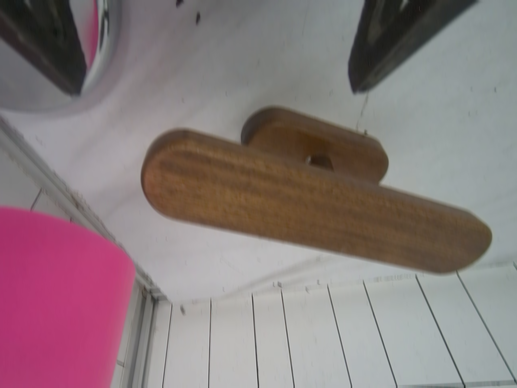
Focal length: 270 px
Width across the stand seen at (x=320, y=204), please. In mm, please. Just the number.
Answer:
93
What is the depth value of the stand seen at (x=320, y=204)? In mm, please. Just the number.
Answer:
170
